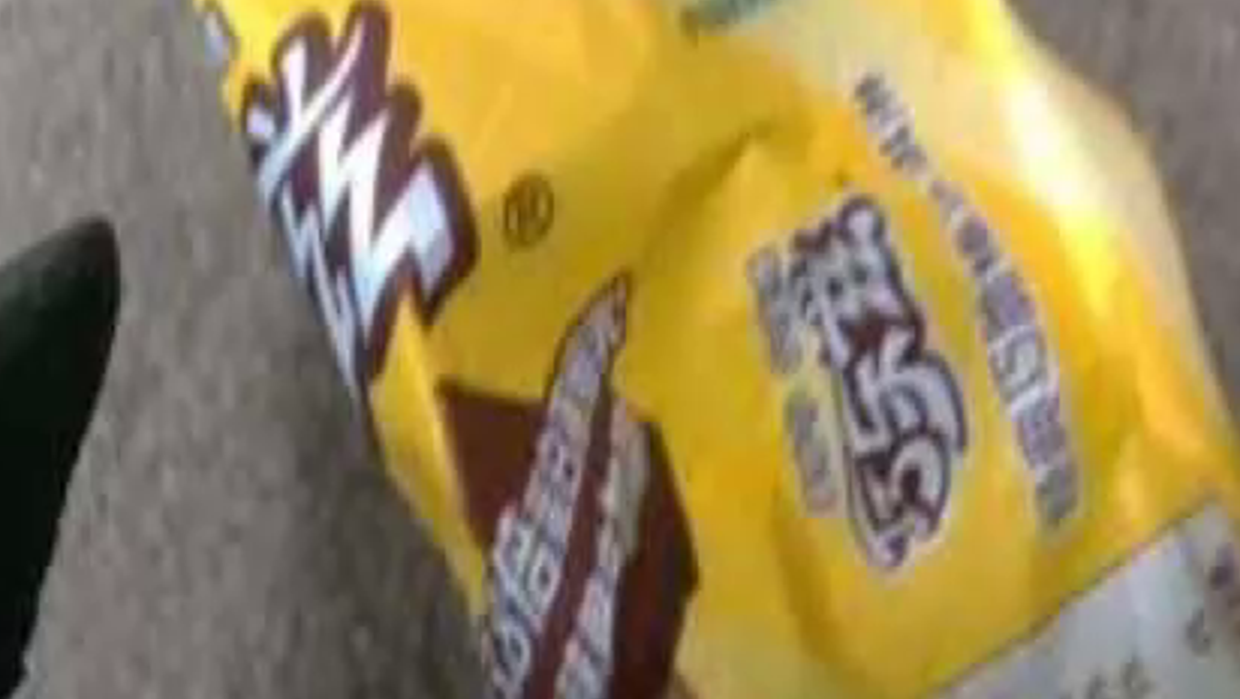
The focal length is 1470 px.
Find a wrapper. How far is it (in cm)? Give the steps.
Location: (823, 438)
Opposite edges: (476, 636), (1192, 299)
Size in pixels = √((1192 - 476)² + (636 - 299)²) = 791 px
True size ≈ 6.8 cm
Distance = focal length · true size / size in pixels = 1470 · 6.8 / 791 = 12.6 cm
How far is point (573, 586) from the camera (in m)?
0.109
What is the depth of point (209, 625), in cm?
14.4
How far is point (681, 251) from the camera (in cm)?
11.9
